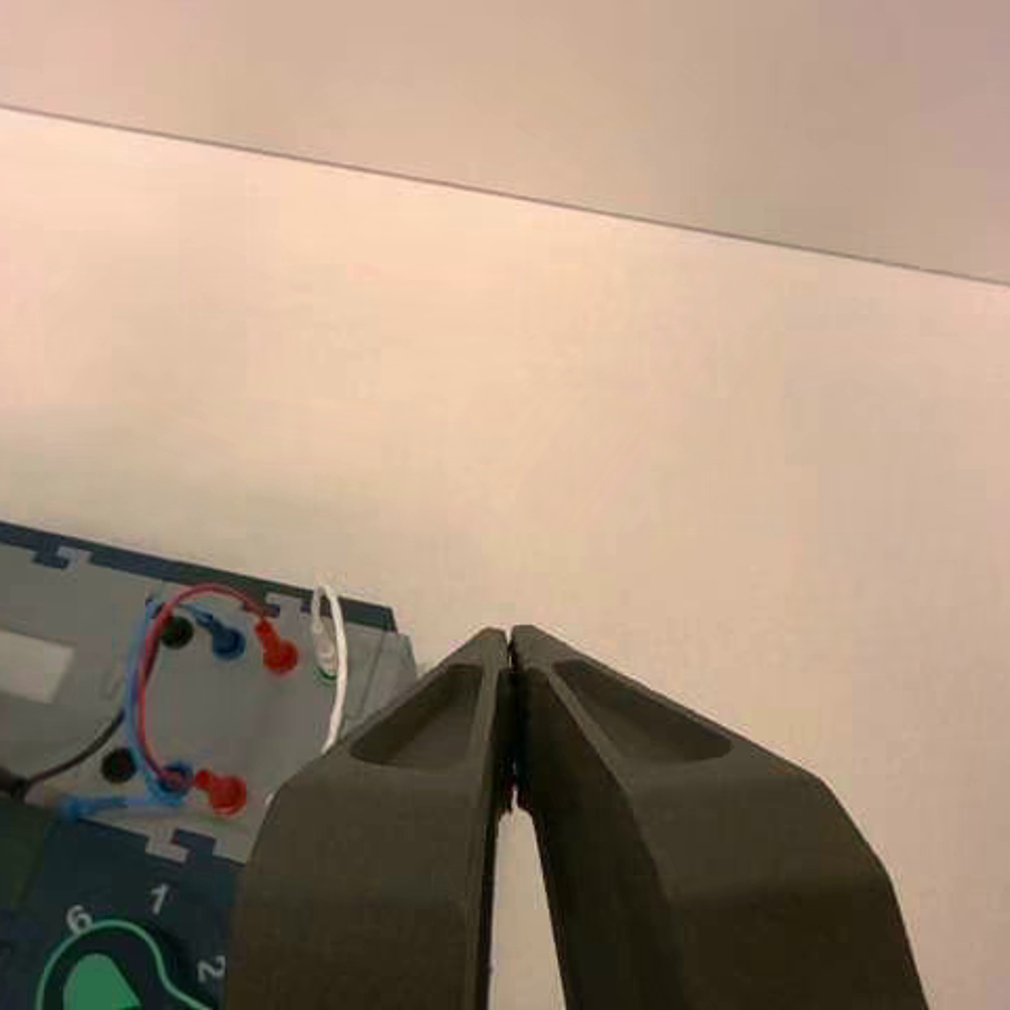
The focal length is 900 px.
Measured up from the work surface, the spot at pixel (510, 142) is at 0.042 m.
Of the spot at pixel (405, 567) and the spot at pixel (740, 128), the spot at pixel (405, 567) is lower.
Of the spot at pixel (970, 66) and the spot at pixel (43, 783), the spot at pixel (970, 66) is higher.
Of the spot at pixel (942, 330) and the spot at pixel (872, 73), the spot at pixel (872, 73) is higher.
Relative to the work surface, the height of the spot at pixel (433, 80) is 0.079 m.
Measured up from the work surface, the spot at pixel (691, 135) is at 0.067 m.
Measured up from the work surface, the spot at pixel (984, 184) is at 0.065 m.
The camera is 0.426 m above the work surface.
